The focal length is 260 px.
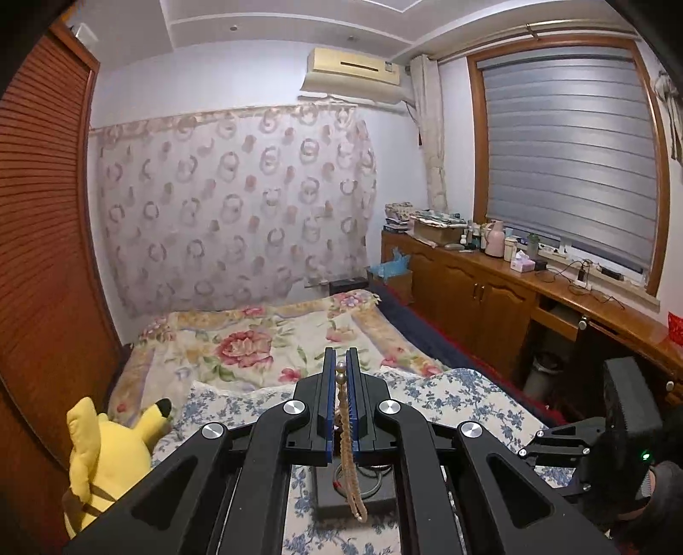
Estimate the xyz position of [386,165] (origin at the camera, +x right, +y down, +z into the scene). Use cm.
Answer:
(41.2, -112.6, 215.9)

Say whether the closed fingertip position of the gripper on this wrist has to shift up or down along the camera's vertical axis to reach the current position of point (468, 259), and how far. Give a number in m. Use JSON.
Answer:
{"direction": "up", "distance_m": 0.231}

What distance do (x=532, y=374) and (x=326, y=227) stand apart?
191.0cm

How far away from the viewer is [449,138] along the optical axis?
184.4 cm

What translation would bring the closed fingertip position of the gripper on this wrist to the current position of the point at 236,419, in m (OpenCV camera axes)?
(-0.295, 0.328, 0.506)

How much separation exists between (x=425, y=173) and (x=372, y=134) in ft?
2.065

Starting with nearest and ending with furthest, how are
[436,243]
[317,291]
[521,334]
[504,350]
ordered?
[521,334] < [504,350] < [436,243] < [317,291]

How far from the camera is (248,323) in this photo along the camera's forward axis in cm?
127.7

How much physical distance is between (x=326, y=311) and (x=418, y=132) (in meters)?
1.996

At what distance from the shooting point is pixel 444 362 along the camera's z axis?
0.987 metres

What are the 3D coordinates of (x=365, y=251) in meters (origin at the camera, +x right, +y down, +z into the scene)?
(0.214, -0.352, 2.331)

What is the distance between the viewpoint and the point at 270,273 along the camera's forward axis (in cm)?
208.9

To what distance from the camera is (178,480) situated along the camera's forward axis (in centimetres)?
4.7

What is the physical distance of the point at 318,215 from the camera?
2.072 meters

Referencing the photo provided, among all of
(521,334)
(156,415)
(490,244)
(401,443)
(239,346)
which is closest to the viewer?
(401,443)

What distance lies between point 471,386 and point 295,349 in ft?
2.581

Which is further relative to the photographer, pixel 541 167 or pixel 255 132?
pixel 255 132

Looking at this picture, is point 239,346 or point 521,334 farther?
point 521,334

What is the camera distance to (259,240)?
77.23 inches

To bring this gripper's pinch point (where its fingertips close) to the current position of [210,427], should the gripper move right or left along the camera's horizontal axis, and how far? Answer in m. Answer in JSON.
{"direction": "left", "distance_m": 0.040}

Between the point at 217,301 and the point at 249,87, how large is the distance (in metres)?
1.750

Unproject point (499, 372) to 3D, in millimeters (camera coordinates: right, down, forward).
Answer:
(997, 519, 1385)

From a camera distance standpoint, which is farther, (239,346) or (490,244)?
(490,244)

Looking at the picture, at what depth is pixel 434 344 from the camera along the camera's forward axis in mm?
1100

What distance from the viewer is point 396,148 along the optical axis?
2132 millimetres

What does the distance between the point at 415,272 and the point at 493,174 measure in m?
1.032

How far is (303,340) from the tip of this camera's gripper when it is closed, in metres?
1.077
